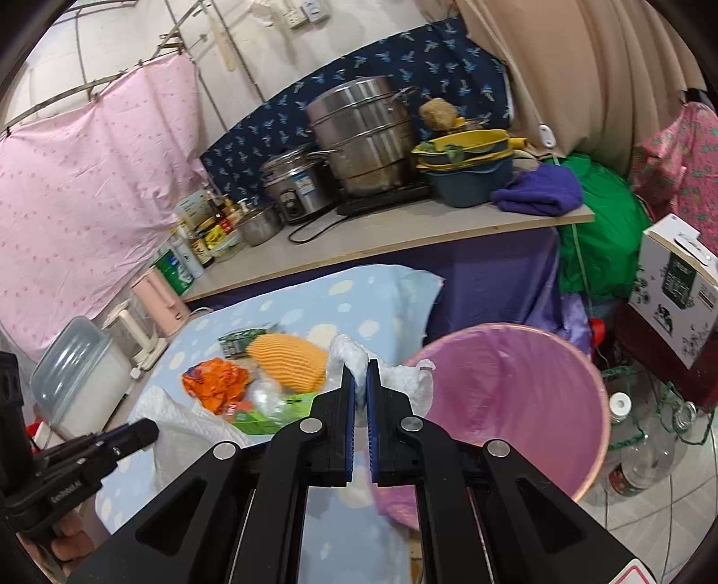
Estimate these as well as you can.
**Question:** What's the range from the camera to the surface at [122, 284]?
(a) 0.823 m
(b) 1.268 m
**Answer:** (a)

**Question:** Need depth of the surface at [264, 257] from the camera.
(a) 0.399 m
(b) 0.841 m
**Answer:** (b)

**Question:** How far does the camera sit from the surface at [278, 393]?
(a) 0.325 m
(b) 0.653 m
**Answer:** (a)

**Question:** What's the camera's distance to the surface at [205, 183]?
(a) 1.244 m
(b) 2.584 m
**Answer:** (a)

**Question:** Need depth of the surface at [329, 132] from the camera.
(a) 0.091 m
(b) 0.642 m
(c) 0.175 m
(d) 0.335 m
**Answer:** (b)

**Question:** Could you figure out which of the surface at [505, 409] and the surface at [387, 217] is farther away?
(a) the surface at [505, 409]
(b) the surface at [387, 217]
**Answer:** (b)

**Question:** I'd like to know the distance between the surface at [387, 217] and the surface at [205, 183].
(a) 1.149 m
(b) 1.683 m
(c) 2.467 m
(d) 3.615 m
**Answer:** (a)

